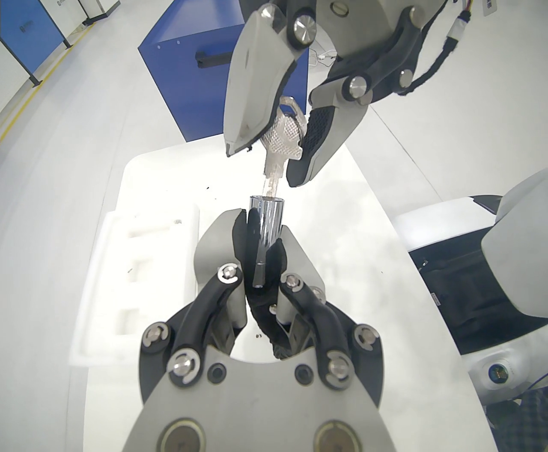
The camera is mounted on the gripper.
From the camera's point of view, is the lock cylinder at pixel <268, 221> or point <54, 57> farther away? point <54, 57>
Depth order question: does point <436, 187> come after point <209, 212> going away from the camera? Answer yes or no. Yes.
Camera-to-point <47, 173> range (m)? 1.622
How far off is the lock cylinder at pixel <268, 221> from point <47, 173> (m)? 2.427
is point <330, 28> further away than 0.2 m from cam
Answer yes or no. No.
